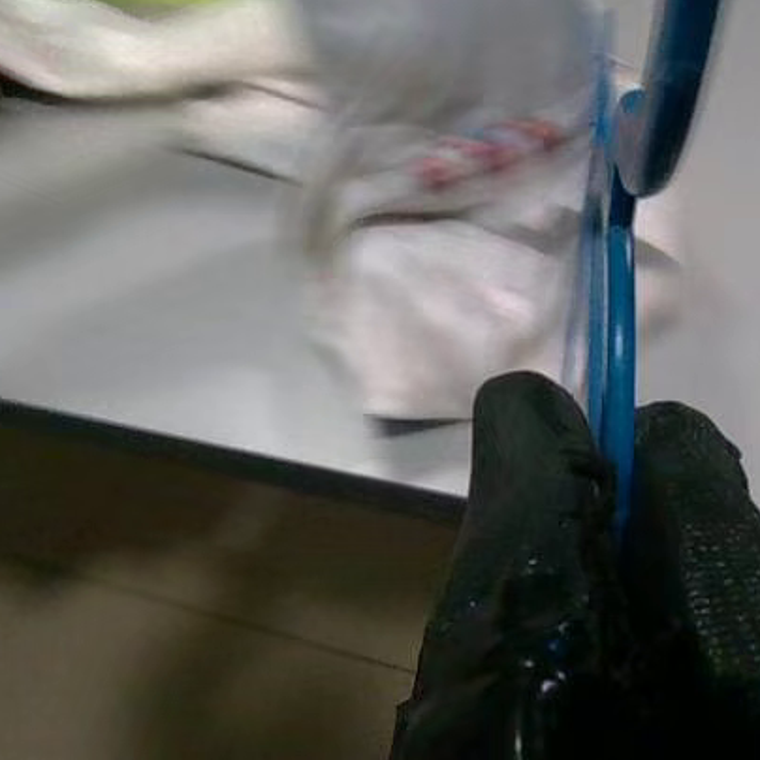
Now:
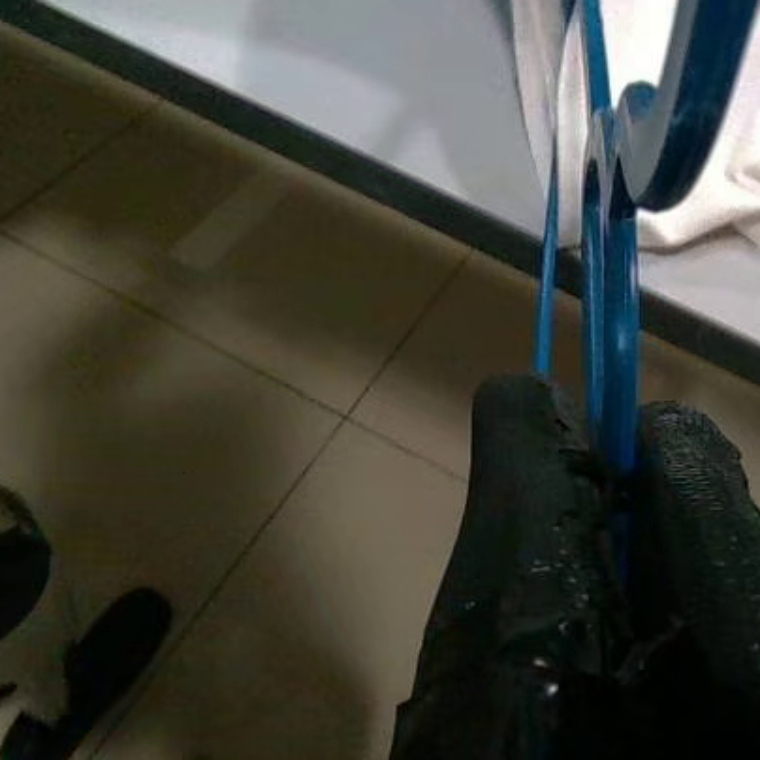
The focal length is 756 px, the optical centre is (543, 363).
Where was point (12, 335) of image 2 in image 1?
[94, 676]
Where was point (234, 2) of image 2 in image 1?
[284, 380]
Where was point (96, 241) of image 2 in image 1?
[161, 560]
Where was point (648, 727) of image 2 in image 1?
on the gripper
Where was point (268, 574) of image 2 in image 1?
out of view
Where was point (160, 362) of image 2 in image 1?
[239, 665]
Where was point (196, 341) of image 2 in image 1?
[269, 635]
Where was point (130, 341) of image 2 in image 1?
[207, 652]
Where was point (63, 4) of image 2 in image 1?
[151, 422]
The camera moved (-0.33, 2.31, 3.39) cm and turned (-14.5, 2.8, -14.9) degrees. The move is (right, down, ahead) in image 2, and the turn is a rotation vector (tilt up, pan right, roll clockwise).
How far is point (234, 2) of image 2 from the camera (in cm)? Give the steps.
Match in image 1: (284, 380)
Lens distortion: small
With the camera's turn undone = (284, 380) rotated by (14.5, -2.8, 14.9) degrees = (262, 109)
Shift in y = 109 - 2 = 107 px
Pixels from centre = 109 - 363 = -254 px
Depth = (focal length · move down - pixels from centre · move ahead) / shift = (756 · 2.31 - (-254) · 3.39) / 107 = (1746.36 - (-861.06)) / 107 = 2607.42 / 107 = 24.4 cm
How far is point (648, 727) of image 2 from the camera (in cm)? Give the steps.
Match in image 1: it moves with the camera, so can't triangulate
Depth by eye ≈ 6.0 cm
